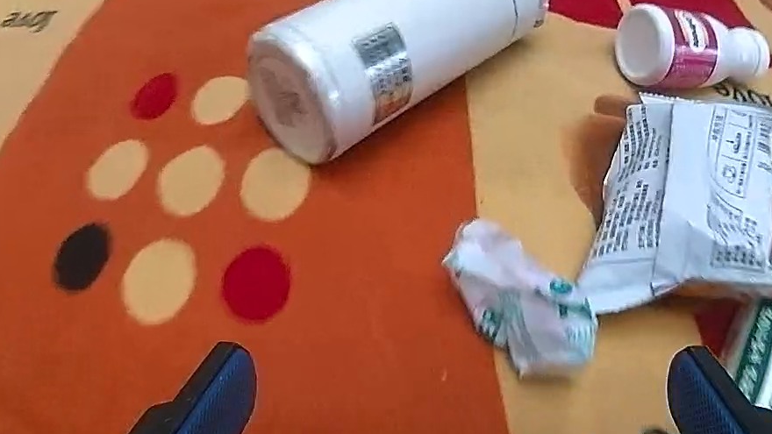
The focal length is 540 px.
If I crop a thin strip at a time from the right side, which of the white thermos or the pink-labelled bottle at pixel (x=681, y=50) stays in the picture longer?
A. the white thermos
B. the pink-labelled bottle
A. the white thermos
In a 1x2 grid whose cells are indexed by decreasing x, which cell contains the white printed snack bag at pixel (x=689, y=199), column 1 or column 0?
A. column 0
B. column 1
A. column 0
To move the white printed snack bag at pixel (x=689, y=199) farther from the frame's centre, would a right or left pan of the camera help?
A. right
B. left
B. left
From the camera's view, the space between the white thermos and the pink-labelled bottle at pixel (x=681, y=50) lies on which side of the white thermos, right or left?
A. right
B. left
A. right
